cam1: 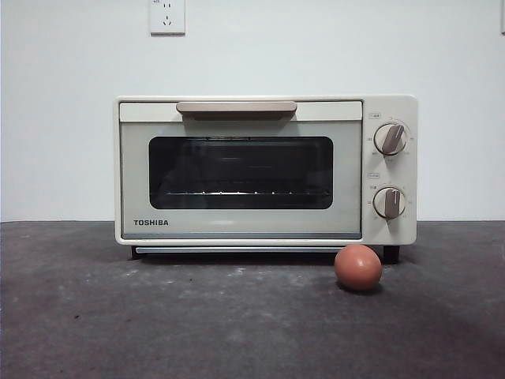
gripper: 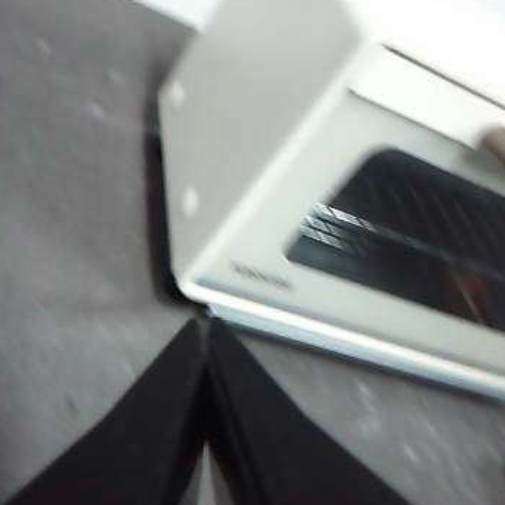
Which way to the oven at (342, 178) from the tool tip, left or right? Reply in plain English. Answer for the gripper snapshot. Measured against the claw, the oven at (342, 178) lies right.
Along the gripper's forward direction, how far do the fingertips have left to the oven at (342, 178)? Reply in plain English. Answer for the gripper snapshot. The remaining forward travel before the fingers are even with the oven at (342, 178) is 19.9 centimeters.
